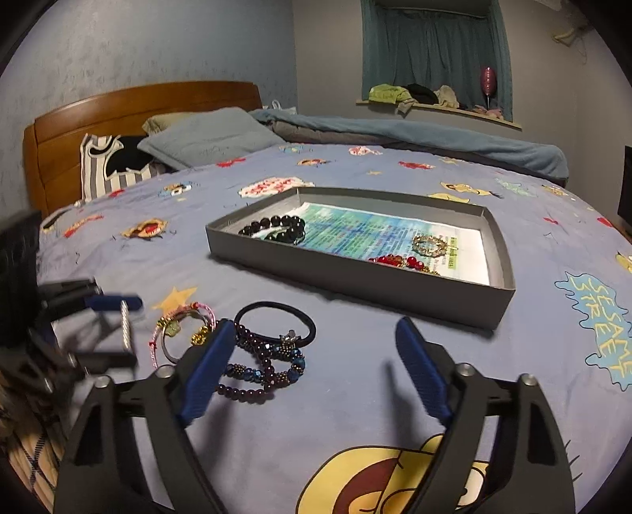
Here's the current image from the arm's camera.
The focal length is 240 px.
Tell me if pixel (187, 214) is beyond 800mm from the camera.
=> no
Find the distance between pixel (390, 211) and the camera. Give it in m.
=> 0.324m
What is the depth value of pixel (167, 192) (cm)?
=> 57.2cm
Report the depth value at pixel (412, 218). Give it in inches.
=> 12.2in
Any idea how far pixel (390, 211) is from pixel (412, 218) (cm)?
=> 3.3cm
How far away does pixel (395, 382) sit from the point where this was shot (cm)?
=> 11.8cm
